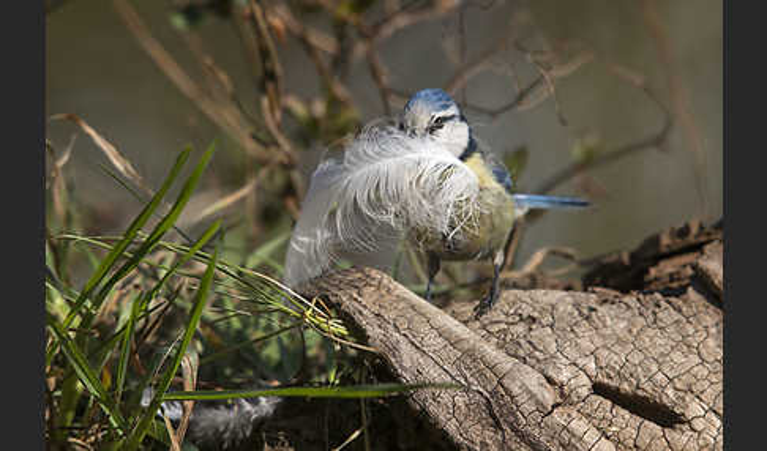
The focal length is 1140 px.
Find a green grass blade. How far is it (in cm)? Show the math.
Pixel: (308, 390)
Endpoints: (163, 396), (460, 387)
Size in the image = sqrt((460 - 163)^2 + (396 - 387)^2) = 297 px
Real size: about 13.5 cm
Distance from the camera = focal length * real size / size in the image = 1140 * 13.5 / 297 = 51.8 cm
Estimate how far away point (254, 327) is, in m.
0.721
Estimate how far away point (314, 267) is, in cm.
65.3
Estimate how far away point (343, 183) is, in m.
0.641
